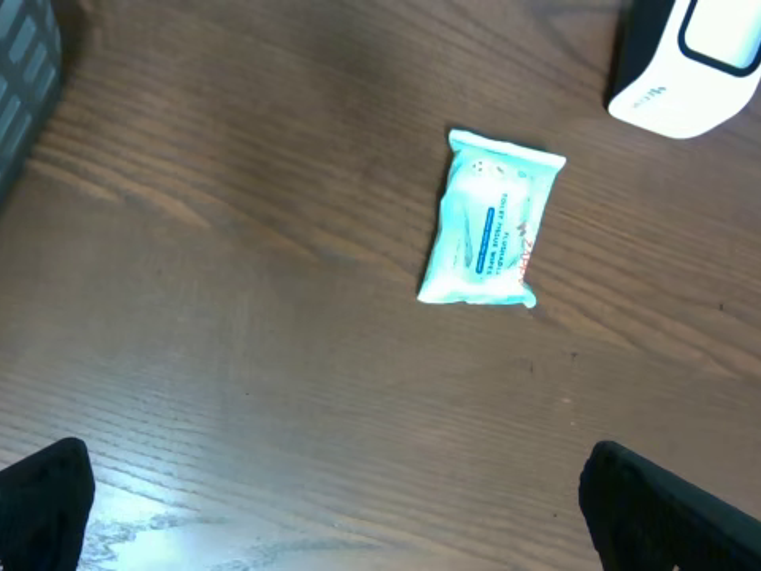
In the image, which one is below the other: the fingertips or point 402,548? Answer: point 402,548
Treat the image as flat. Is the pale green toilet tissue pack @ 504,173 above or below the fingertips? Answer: above
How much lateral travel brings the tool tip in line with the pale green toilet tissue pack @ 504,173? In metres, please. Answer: right by 0.122 m
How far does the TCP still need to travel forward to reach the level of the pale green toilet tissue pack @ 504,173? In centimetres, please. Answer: 29.4 cm
